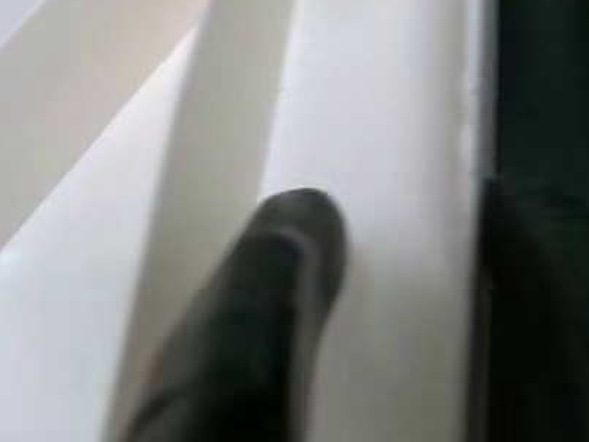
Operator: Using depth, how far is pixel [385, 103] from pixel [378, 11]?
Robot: 1.2 in
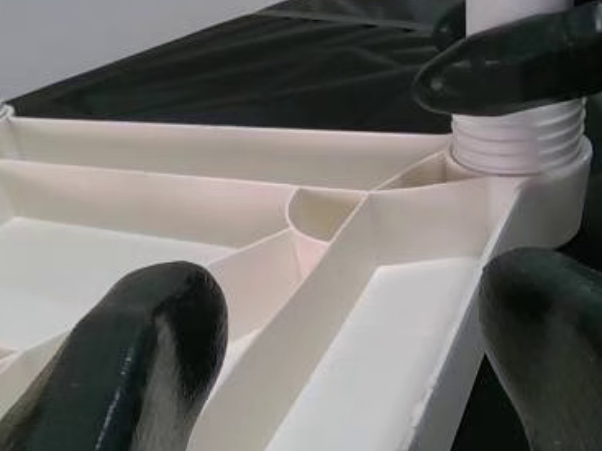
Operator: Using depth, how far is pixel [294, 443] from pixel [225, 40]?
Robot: 26.0 in
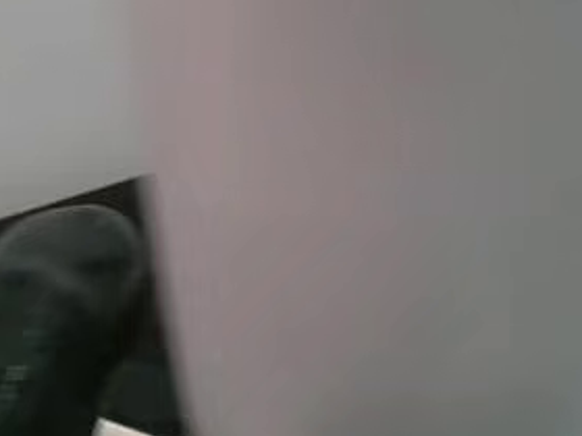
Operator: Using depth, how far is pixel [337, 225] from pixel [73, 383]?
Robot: 1.0 in
